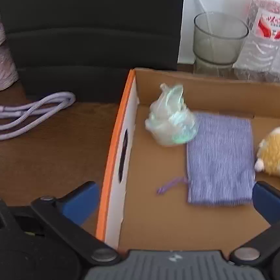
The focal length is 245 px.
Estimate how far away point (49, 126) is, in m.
0.333
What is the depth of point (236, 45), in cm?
34.0
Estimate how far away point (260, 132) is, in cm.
35.9
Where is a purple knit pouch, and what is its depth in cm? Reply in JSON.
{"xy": [221, 159], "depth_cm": 30.8}
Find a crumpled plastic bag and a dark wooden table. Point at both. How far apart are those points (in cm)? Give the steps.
Crumpled plastic bag: pixel (172, 116), depth ≈ 29.7 cm
Dark wooden table: pixel (24, 153), depth ≈ 30.1 cm
Gap across the image ≈ 22.0 cm
Depth gap = 30.1 − 29.7 = 0.4 cm
Total distance = √(gap across the image² + depth gap²) = √(22.0² + 0.4²) = 22.0 cm
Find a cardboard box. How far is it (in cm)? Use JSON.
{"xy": [242, 93], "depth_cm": 34.1}
